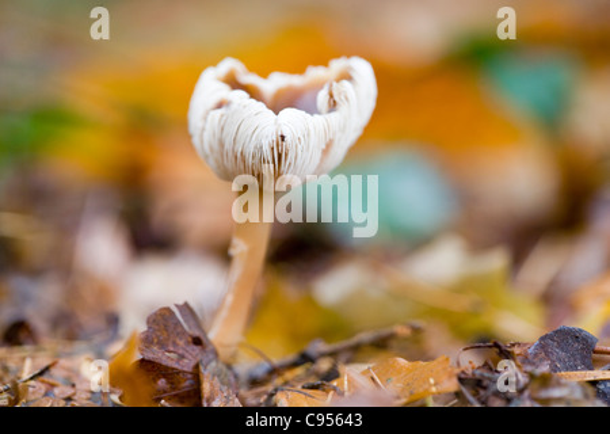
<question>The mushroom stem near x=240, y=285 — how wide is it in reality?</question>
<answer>0.6 centimetres</answer>
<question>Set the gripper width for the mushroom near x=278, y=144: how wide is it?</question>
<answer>3.4 centimetres</answer>
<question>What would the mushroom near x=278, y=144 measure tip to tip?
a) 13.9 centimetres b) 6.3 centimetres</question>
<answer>b</answer>
